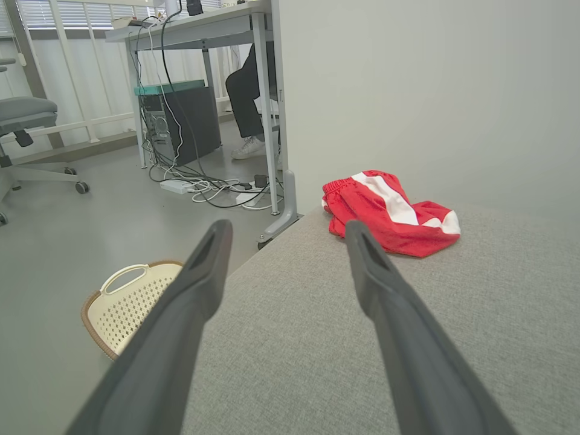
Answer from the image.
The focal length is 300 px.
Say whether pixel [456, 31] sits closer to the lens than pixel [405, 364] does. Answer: nope
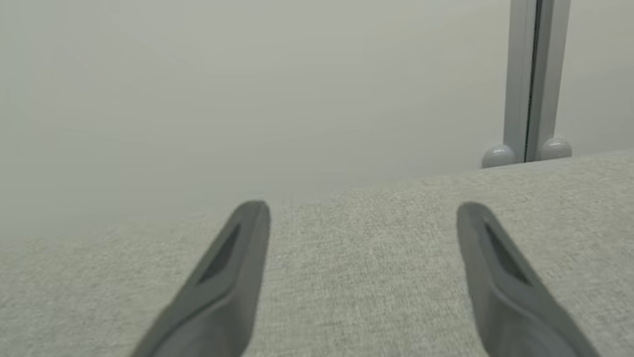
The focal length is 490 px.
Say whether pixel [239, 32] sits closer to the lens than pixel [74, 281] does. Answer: nope
